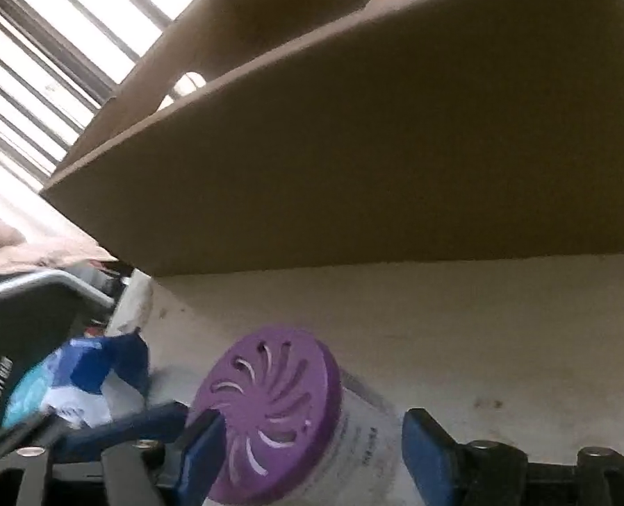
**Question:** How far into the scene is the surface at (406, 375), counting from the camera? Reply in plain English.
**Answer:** The surface at (406, 375) sits about 203 mm away.

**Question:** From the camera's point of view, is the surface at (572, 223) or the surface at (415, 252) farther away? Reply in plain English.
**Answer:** That's the surface at (415, 252).

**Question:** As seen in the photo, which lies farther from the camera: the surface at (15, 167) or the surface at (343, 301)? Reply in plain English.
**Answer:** The more distant is the surface at (15, 167).

